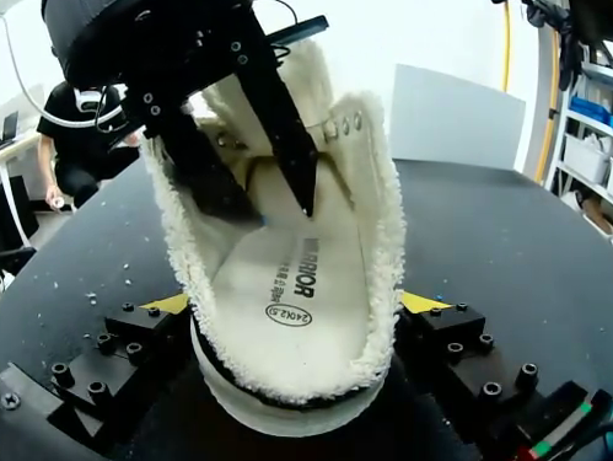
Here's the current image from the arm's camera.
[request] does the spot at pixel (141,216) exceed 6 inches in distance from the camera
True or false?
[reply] True.
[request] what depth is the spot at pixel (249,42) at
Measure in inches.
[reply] About 3.5 inches.
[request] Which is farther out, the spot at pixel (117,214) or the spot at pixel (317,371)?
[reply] The spot at pixel (117,214).
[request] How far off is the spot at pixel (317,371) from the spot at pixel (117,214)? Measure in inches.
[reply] About 8.8 inches.
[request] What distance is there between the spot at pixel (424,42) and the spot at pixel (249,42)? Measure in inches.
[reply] About 63.2 inches.
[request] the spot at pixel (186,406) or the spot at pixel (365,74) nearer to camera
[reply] The spot at pixel (186,406).
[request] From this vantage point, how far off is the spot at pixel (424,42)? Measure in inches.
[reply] About 43.7 inches.
